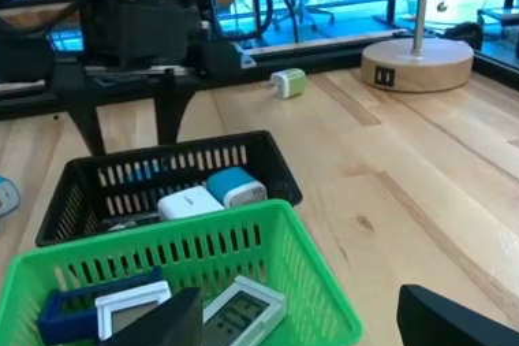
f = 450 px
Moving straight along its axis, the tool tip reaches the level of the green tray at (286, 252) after 136 millimeters.
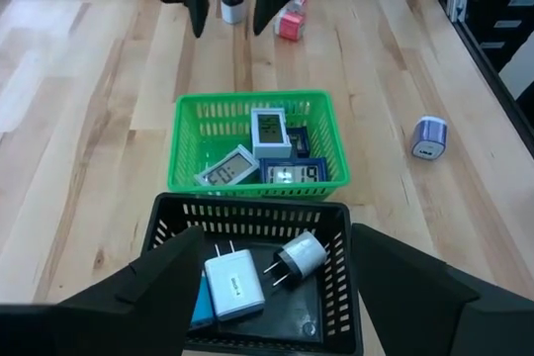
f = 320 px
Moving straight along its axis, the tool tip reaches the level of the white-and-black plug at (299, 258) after 121 millimeters.
